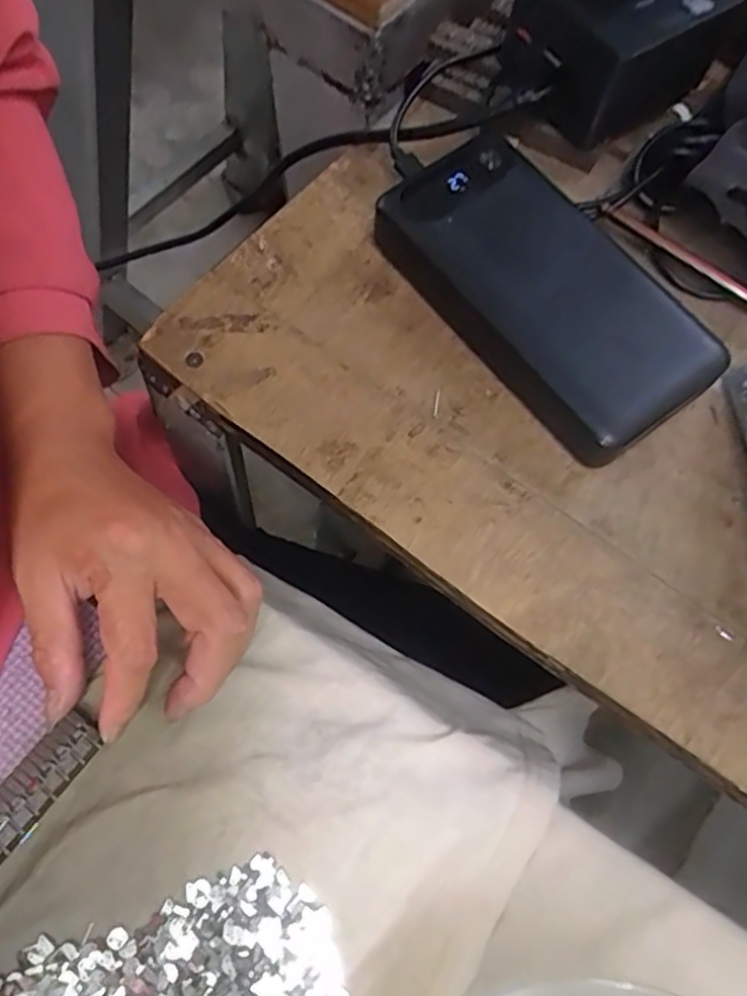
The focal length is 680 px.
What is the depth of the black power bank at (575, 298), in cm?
30.1
